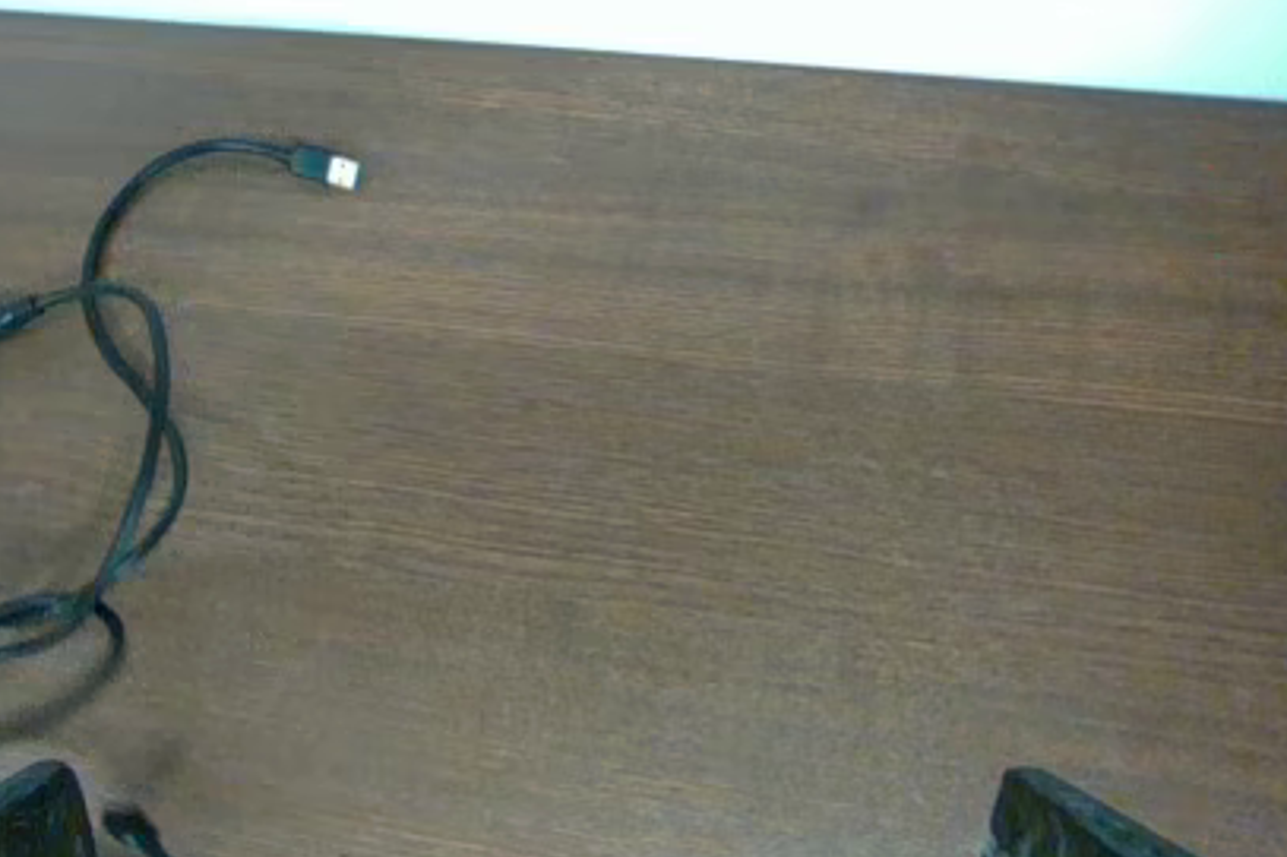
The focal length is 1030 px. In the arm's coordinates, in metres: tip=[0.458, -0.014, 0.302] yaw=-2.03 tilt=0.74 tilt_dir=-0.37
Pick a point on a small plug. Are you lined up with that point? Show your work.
Small plug: pixel (330, 169)
Going straight down, the gripper lands at: (605, 778)
Error right in the picture ≈ -0.122 m
Error up in the picture ≈ 0.263 m
Picture right, in the arm's axes = (cos(yaw), sin(yaw)) = (cos(-2.03), sin(-2.03)) = (-0.443, -0.896)
Picture up, in the arm's axes = (-sin(yaw), cos(yaw)) = (0.896, -0.443)
Move = error right * picture right + error up * picture up = -0.122 * (-0.443, -0.896) + 0.263 * (0.896, -0.443) = (0.290, -0.007) m
Goal = tip + move = (0.458, -0.014) + (0.290, -0.007) = (0.748, -0.021) m
Length of the move = sqrt(0.290^2 + (-0.007)^2) = 0.290 m
Lined up (within 0.02 m)? 0.290 >= 0.02, so no
